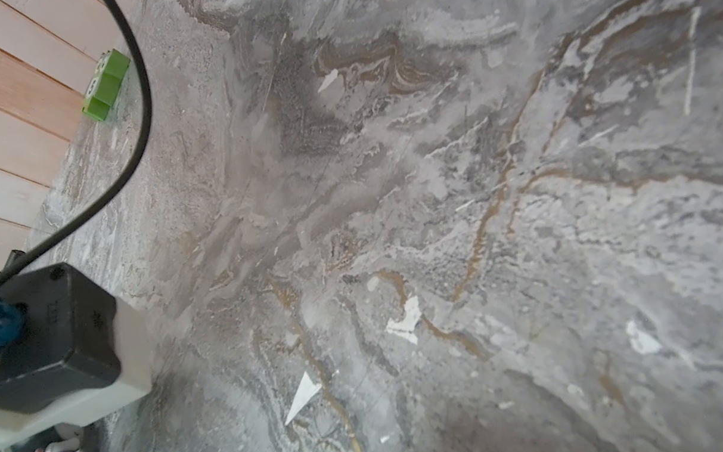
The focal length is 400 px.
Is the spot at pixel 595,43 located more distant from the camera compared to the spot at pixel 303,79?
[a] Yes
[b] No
b

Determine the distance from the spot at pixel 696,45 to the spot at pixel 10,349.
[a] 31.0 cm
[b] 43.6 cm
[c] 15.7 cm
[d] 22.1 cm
d

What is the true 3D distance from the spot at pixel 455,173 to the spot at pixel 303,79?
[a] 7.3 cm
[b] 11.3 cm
b

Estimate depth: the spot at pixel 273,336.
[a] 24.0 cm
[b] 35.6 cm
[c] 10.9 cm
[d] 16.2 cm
d

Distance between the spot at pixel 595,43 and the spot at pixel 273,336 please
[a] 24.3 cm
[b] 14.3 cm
b

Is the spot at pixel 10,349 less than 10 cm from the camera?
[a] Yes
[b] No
b

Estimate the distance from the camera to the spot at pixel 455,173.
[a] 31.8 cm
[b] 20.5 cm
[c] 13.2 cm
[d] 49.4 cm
c

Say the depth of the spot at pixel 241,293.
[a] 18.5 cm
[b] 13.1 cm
a

